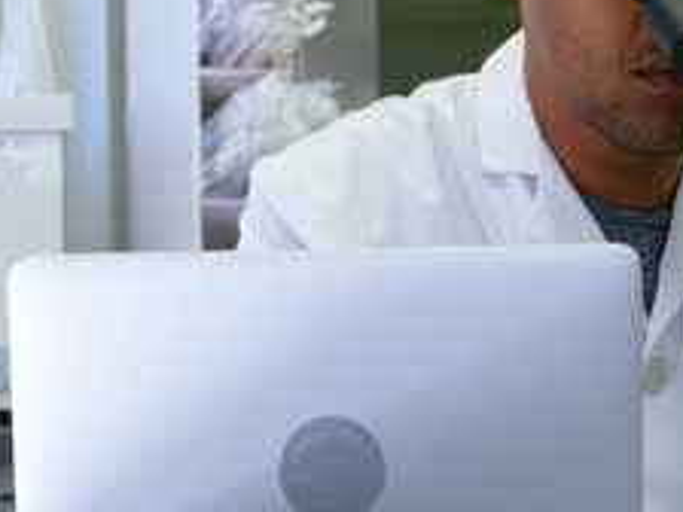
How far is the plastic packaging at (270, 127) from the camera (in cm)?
261.5
